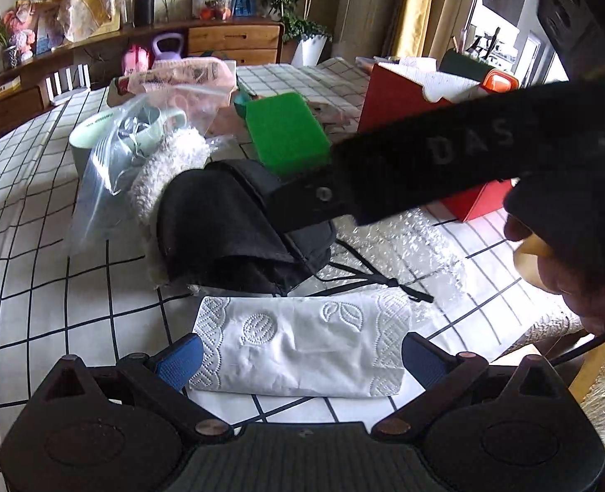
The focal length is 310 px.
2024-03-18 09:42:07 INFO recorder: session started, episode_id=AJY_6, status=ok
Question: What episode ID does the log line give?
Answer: AJY_6

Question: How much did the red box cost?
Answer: The photo can't tell us that.

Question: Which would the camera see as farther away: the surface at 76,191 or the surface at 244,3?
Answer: The surface at 244,3, it's more distant.

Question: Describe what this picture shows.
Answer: A black gripper with blue pads reaches toward a folded white embossed tissue on a table with a checked cloth, with a black fabric item, a green object, plastic packaging and a red box behind it.

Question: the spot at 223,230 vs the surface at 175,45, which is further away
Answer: It's the surface at 175,45.

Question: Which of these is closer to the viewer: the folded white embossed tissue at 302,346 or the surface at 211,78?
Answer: Should be the folded white embossed tissue at 302,346.

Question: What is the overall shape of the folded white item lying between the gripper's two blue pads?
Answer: A rectangle

